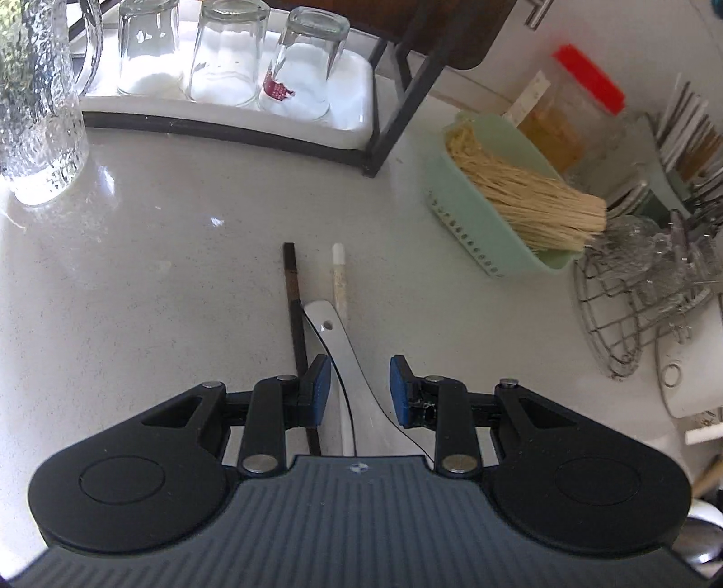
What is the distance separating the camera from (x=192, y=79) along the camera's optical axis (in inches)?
8.64

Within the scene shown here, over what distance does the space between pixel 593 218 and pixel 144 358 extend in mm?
321

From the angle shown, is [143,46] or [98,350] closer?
[98,350]

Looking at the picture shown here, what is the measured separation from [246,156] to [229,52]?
0.297 feet

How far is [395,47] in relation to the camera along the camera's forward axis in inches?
8.99

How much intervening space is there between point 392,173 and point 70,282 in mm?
256

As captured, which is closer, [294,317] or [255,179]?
[294,317]

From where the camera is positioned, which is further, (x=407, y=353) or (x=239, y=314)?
(x=407, y=353)

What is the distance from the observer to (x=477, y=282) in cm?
26.1

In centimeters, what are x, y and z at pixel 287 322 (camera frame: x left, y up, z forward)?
(4.3, -2.2, 19.4)

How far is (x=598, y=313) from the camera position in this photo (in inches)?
12.48

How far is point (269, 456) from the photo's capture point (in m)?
0.063

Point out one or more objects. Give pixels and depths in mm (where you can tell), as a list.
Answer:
- black rack (398,91)
- white countertop (136,253): 173 mm
- white chopstick (339,281): 214 mm
- white rice paddle (344,358): 196 mm
- black ladle (292,273): 204 mm
- textured glass jug (32,104)

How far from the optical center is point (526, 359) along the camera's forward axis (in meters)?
0.250

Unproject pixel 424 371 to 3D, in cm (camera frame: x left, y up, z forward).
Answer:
(-4.2, -5.6, 21.3)

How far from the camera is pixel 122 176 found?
0.186 m

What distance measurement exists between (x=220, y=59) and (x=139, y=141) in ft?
0.294

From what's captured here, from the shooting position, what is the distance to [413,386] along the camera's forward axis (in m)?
0.104
